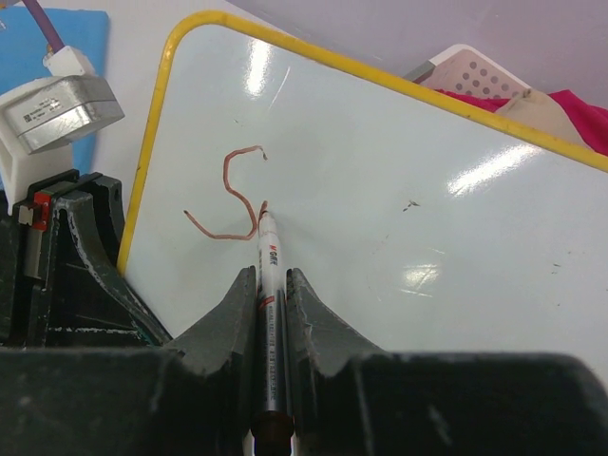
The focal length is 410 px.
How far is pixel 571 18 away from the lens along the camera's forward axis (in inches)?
16.49

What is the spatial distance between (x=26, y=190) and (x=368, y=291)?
7.22 inches

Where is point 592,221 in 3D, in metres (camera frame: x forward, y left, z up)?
(0.174, -0.117, 0.002)

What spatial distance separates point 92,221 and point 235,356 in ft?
0.589

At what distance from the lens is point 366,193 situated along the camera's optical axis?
19.6 centimetres

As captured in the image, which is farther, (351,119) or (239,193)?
(239,193)

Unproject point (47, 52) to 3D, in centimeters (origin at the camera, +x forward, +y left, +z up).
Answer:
(46.6, 30.6, 20.9)

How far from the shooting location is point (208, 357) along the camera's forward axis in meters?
0.071

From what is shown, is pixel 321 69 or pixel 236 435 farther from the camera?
pixel 321 69

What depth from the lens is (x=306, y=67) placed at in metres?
0.186

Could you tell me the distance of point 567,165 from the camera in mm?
171

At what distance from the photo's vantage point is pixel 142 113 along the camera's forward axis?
45.8cm

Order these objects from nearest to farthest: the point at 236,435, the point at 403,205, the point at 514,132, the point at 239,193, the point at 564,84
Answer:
the point at 236,435, the point at 514,132, the point at 403,205, the point at 239,193, the point at 564,84

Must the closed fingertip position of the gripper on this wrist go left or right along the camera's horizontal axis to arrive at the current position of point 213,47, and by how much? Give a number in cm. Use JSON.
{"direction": "left", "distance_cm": 3.1}

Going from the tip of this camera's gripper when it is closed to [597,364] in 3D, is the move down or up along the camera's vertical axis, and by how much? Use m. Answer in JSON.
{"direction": "down", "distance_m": 0.043}

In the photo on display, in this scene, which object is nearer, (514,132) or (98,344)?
(514,132)

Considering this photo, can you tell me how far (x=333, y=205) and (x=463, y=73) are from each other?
38.0 centimetres

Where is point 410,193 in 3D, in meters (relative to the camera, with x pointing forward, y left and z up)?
(0.190, -0.048, 0.016)

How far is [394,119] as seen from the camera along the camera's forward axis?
0.183m

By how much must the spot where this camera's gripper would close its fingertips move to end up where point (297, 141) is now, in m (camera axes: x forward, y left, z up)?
(0.048, -0.008, 0.059)

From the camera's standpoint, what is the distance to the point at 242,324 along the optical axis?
92 mm

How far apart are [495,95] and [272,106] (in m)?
0.384

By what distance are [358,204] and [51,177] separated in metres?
0.169

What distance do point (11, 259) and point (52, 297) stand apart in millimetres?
28

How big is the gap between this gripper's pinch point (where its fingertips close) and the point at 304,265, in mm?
68

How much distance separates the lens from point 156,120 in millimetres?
202

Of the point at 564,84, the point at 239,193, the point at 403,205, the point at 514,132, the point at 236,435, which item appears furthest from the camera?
the point at 564,84
